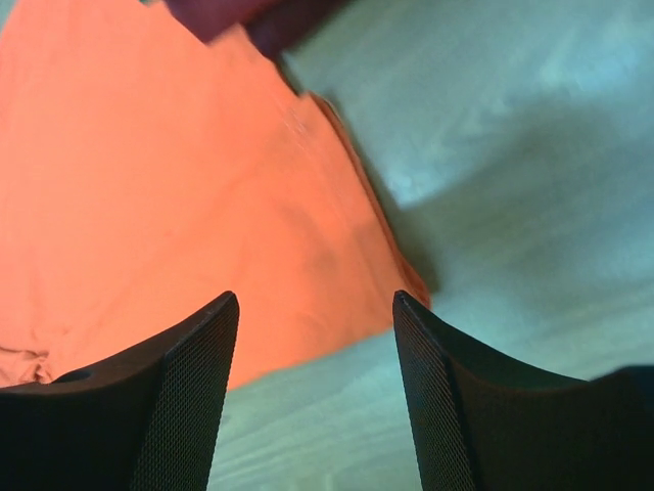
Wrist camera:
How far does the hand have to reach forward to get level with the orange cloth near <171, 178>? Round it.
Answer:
approximately 5 inches
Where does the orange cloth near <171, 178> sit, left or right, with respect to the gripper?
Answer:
left
